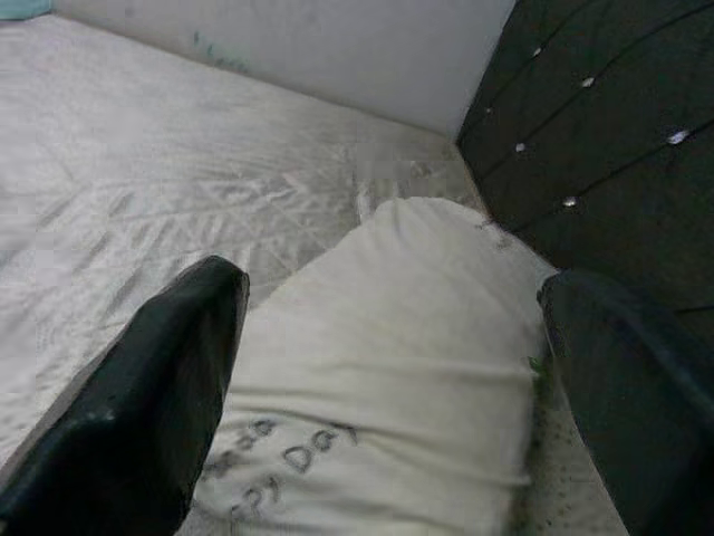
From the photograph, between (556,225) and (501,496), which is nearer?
(501,496)

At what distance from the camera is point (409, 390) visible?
1.344 ft

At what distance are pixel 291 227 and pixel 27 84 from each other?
2.105 feet

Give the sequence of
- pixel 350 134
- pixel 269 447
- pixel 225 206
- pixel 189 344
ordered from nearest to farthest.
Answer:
pixel 189 344
pixel 269 447
pixel 225 206
pixel 350 134

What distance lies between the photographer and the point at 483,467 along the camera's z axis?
1.276 feet

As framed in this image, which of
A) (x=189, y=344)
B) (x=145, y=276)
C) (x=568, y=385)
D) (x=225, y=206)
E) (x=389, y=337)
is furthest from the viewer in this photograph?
(x=225, y=206)

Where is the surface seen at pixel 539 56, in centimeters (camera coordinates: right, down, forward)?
(42.0, -48.0, 106.4)

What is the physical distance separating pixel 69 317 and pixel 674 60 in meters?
0.901

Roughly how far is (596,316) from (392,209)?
64.8cm

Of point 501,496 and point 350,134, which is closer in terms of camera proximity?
point 501,496

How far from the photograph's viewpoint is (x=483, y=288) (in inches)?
21.77

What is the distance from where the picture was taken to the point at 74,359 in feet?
1.639

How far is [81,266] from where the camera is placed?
606mm

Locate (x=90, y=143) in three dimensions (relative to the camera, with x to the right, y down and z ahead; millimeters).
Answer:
(-494, -220, 843)

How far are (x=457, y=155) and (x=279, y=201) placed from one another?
0.690 m

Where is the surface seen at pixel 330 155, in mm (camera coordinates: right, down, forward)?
(-68, -262, 1118)

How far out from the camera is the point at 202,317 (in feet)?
0.243

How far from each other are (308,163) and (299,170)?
4.6 centimetres

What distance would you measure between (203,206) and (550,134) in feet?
2.304

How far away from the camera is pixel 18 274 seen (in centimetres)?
56.6

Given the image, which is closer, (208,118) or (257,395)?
(257,395)

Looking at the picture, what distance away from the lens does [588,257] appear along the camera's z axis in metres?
0.758

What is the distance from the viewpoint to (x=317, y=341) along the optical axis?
0.435 m
